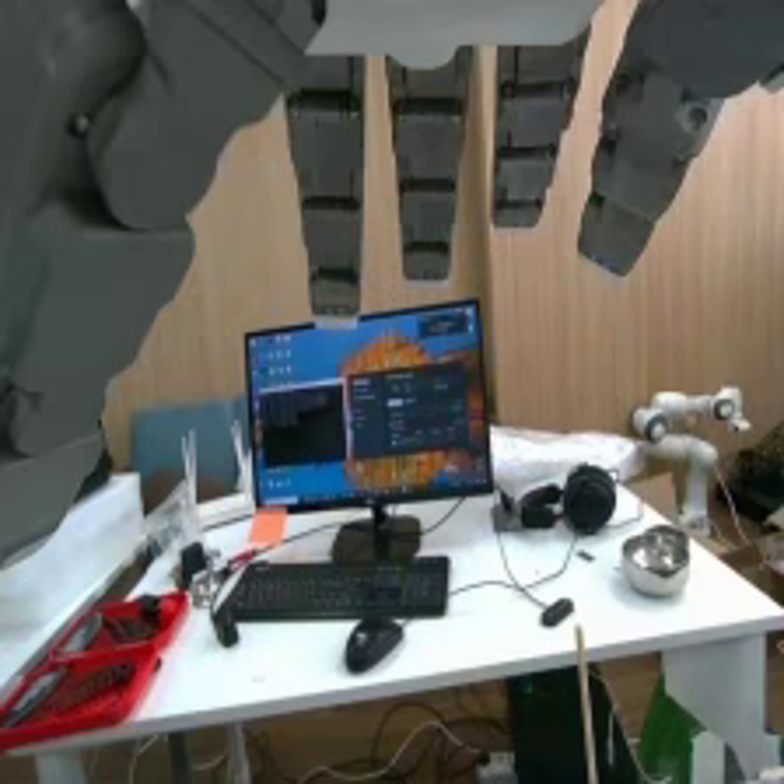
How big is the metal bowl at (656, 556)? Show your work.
Real span ≈ 11.7 cm
Endpoints: (656, 526), (656, 593)
Span in the image = 593 - 526 = 67 px
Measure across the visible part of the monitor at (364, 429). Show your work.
Real span ≈ 53.0 cm
Endpoints: (254, 437), (485, 421)
Span in the image = √((485 - 254)² + (437 - 421)²) = 232 px
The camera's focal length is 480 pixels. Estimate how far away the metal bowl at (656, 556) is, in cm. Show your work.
Depth = focal length · real span / span in the image = 480 · 11.7 / 67 = 83.8 cm
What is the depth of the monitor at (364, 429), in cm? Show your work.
Depth = focal length · real span / span in the image = 480 · 53.0 / 232 = 109.7 cm
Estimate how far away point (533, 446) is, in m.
1.150
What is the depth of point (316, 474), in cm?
109.9
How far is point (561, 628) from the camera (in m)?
0.773
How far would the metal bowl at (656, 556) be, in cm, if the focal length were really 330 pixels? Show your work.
Depth = focal length · real span / span in the image = 330 · 11.7 / 67 = 57.6 cm
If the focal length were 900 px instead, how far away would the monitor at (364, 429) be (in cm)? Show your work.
Depth = focal length · real span / span in the image = 900 · 53.0 / 232 = 205.6 cm
